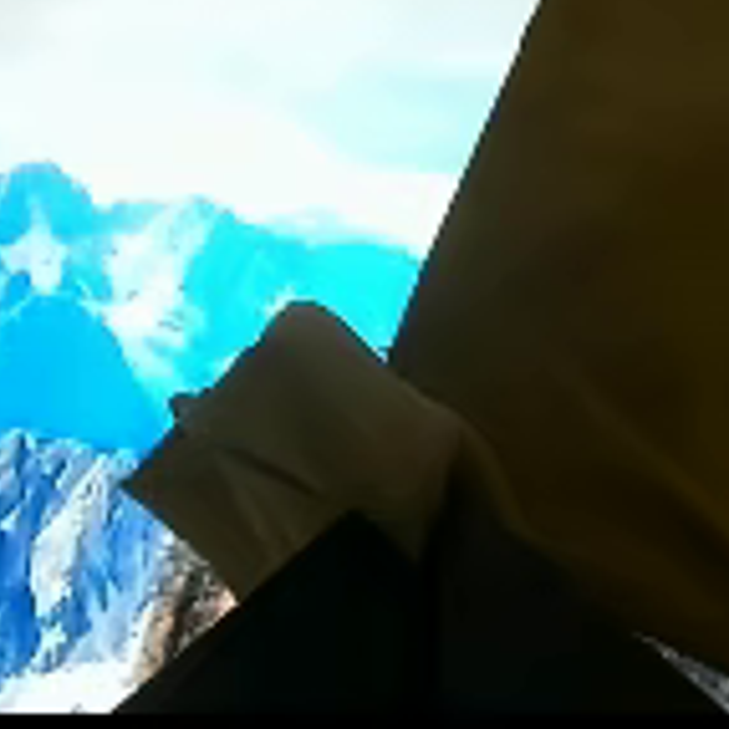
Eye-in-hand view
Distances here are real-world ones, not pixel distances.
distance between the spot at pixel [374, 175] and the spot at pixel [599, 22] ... 9.6 cm.
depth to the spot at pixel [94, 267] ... 43.6 cm.
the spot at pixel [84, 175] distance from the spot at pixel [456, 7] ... 14.8 cm.
